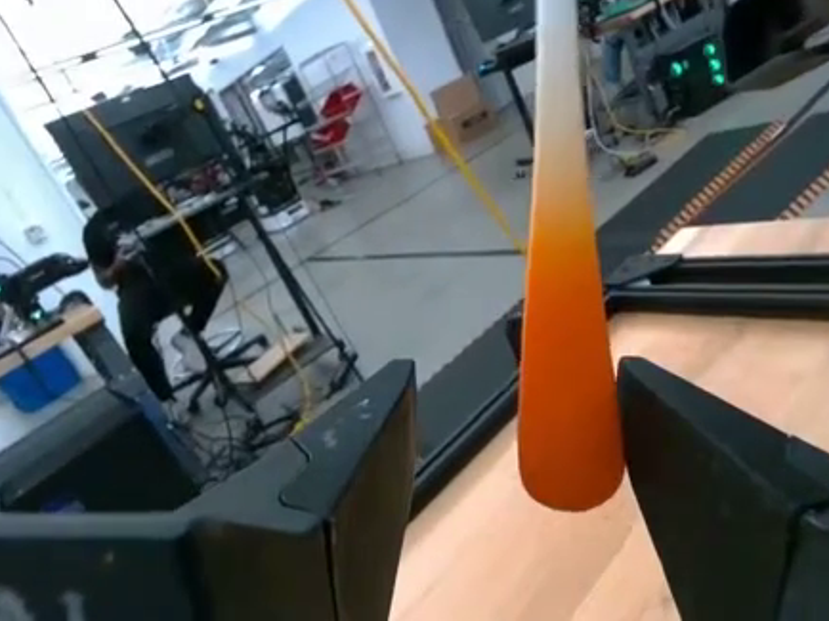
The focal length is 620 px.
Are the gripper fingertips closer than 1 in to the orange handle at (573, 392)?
yes
